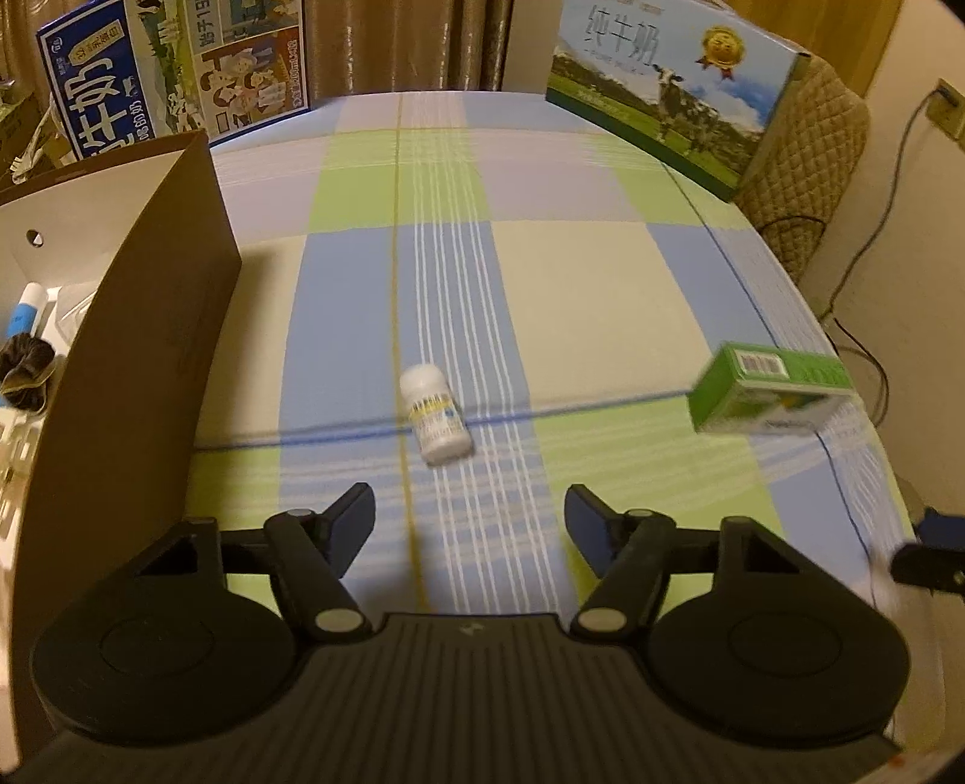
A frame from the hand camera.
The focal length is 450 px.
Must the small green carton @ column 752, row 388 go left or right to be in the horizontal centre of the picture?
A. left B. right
A.
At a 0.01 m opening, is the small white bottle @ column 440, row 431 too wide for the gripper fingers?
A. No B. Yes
B.
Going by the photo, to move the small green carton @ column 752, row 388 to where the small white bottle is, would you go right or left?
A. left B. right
A.
